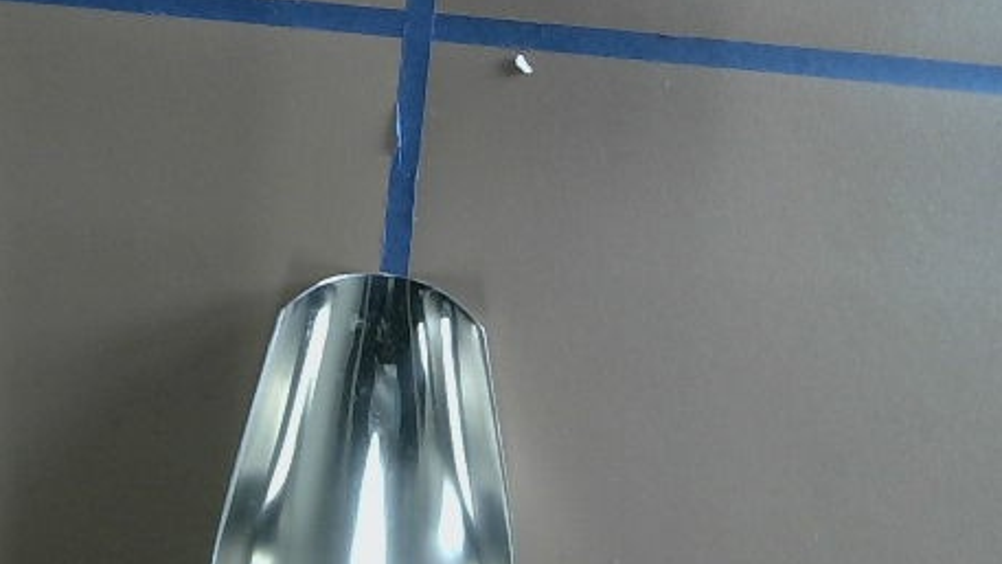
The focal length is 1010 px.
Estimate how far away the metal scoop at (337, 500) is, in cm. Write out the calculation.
Real size ≈ 9.2 cm
Endpoints: (229, 500), (505, 500)
Size in the image = 505 - 229 = 276 px
Distance = focal length · real size / size in the image = 1010 · 9.2 / 276 = 33.7 cm
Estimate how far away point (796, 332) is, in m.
0.363
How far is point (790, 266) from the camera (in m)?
0.363
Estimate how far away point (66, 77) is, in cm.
35.7
